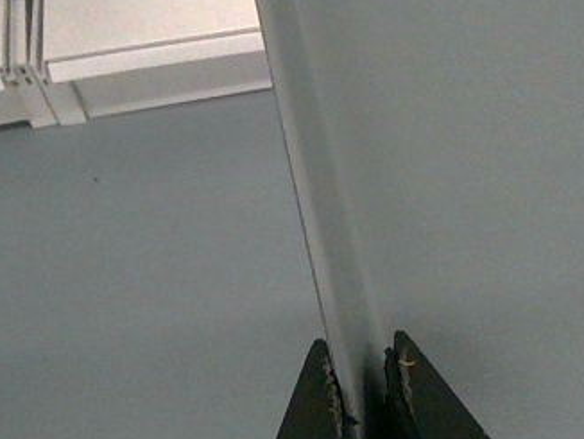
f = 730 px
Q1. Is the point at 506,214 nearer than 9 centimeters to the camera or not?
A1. No.

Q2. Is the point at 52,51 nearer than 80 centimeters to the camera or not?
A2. No.

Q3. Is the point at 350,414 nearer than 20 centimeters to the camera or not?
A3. Yes.

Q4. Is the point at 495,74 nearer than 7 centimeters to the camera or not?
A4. No.

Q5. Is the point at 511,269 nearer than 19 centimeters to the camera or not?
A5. Yes.

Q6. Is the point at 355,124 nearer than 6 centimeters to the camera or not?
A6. No.

